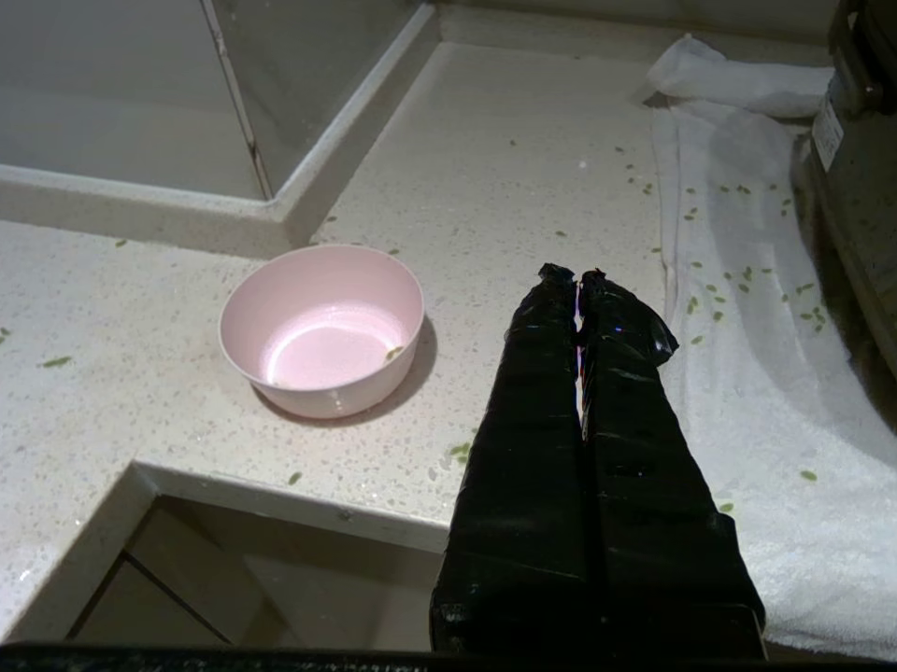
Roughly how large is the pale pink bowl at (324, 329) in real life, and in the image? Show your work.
Real size ≈ 11.7 cm
Edge pixels: (261, 393), (394, 260)
Size in the image = sqrt((394 - 261)^2 + (393 - 260)^2) = 188 px
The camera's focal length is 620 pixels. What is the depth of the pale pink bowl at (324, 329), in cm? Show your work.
Distance = focal length * real size / size in the image = 620 * 11.7 / 188 = 38.6 cm
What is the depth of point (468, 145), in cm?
58.0
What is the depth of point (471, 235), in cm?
49.1
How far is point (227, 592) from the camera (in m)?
0.469
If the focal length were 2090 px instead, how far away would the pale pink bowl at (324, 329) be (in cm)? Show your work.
Distance = focal length * real size / size in the image = 2090 * 11.7 / 188 = 130.1 cm
